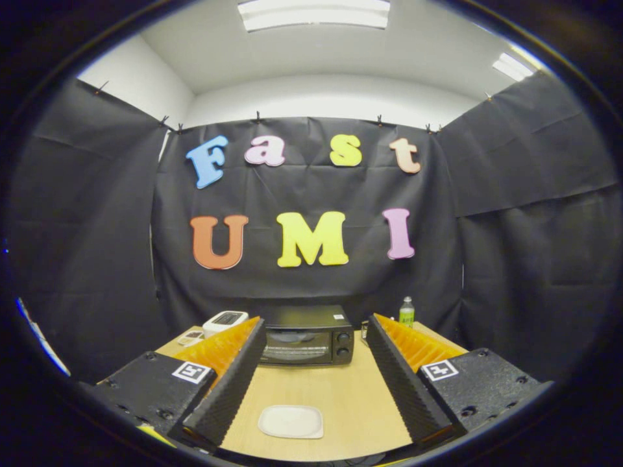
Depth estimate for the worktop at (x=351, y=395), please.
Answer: Roughly 38.3 centimeters
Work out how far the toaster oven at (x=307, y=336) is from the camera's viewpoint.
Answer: Roughly 54.6 centimeters
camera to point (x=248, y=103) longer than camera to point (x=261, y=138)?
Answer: Yep
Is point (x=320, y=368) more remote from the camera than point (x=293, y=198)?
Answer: Nope
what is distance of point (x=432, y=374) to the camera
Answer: Roughly 5.6 centimeters
